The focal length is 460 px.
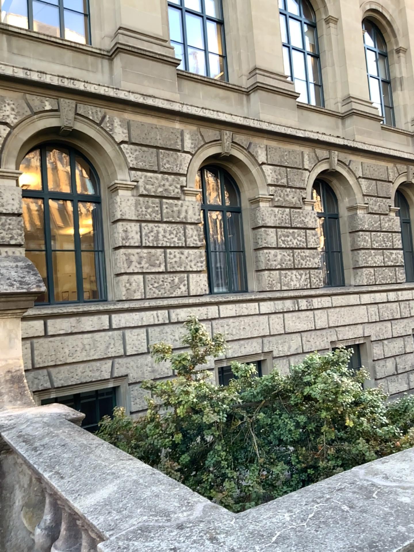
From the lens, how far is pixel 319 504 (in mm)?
1341

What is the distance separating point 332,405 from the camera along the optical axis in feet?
8.96

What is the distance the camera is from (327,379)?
274cm

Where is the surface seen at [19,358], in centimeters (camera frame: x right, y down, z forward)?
(-140, 66, 345)

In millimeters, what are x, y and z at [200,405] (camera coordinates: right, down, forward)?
(-34, 824, 2799)

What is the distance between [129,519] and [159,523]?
0.36ft

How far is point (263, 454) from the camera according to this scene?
9.66ft

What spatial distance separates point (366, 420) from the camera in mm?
2873

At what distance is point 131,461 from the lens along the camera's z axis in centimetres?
177

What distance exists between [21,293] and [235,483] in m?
2.03

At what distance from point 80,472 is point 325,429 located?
5.35ft

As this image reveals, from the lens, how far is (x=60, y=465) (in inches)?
71.8

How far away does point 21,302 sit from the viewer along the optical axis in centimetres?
344

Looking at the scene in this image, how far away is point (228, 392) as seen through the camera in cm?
295

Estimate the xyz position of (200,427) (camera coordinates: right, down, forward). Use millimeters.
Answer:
(-36, 1018, 2982)
